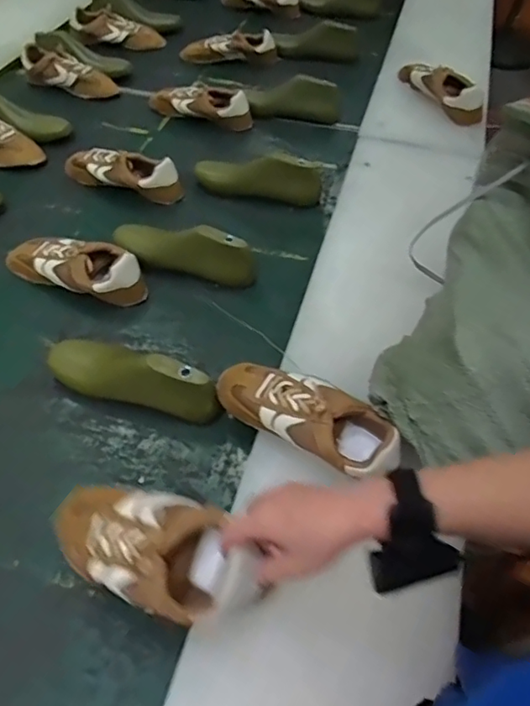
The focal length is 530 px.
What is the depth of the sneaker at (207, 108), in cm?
113.7
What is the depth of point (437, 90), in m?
1.082
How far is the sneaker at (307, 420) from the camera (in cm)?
60.6
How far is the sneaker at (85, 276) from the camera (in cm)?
80.9
